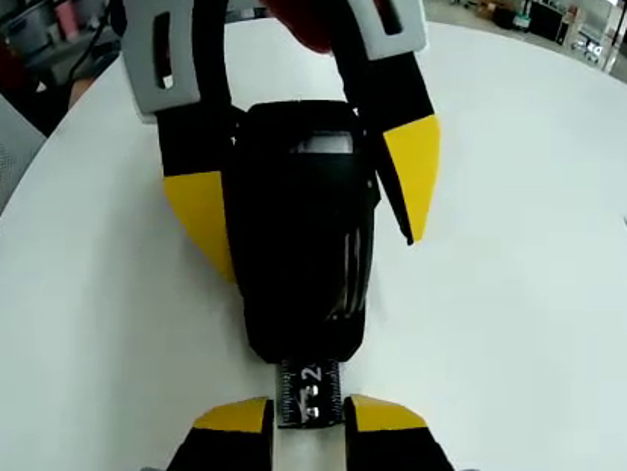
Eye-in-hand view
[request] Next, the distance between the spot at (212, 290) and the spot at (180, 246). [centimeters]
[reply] About 3.6 centimeters apart.
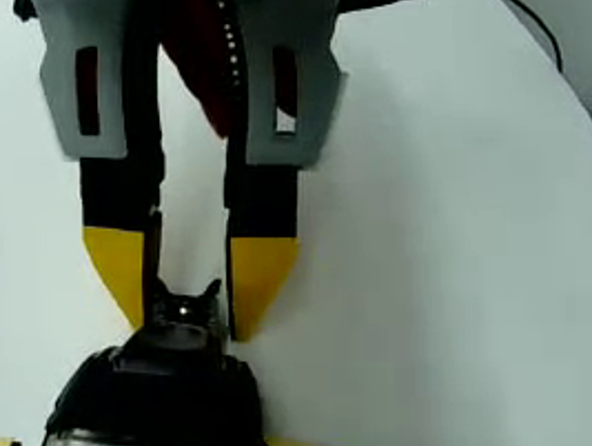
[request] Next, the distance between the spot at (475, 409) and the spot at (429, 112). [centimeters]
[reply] About 16.7 centimeters apart.
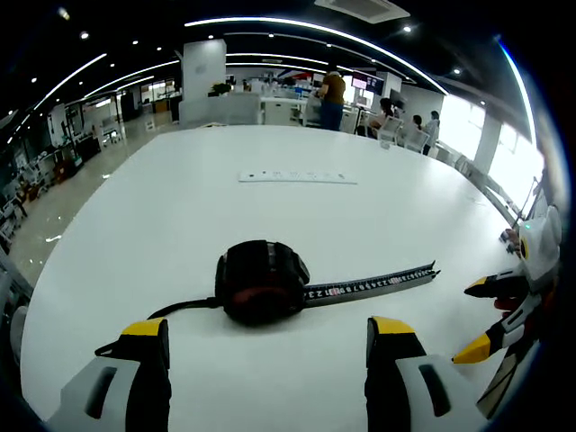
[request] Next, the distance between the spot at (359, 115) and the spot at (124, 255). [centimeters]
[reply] About 378.8 centimeters apart.
